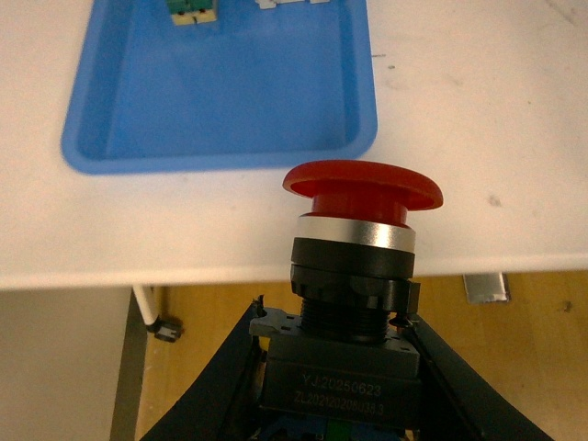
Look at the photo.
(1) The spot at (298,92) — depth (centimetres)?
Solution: In this image, the depth of the spot at (298,92) is roughly 35.2 centimetres.
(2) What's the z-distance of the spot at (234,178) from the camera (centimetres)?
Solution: The spot at (234,178) is at a depth of 33.0 centimetres.
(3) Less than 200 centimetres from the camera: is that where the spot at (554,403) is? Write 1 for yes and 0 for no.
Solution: 1
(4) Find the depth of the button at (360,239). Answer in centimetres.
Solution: From the lens, the button at (360,239) is about 7.6 centimetres away.
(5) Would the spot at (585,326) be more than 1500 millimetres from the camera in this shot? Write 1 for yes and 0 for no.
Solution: 0
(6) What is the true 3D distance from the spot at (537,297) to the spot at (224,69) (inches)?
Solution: Going straight from the spot at (537,297) to the spot at (224,69) covers 39.8 inches.
